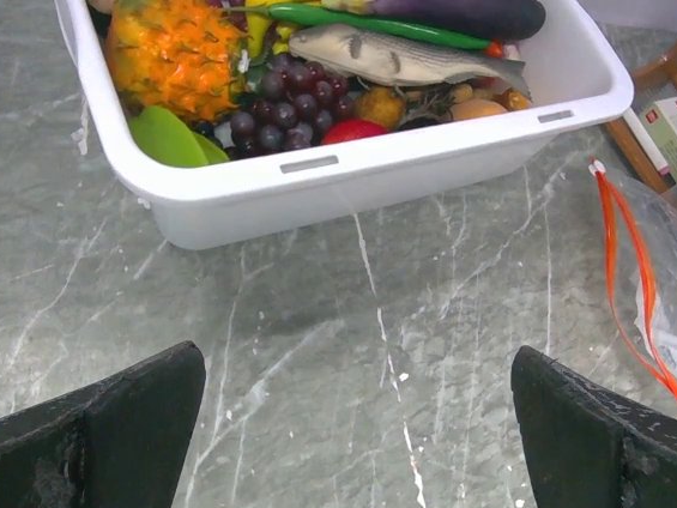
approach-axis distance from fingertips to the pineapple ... 29.1 centimetres
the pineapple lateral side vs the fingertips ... left
